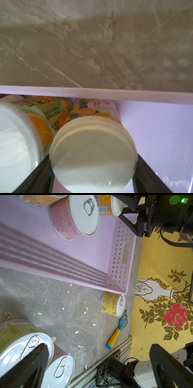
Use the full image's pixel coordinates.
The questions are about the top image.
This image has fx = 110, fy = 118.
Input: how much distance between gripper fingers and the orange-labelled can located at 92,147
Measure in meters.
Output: About 0.033m straight-line.
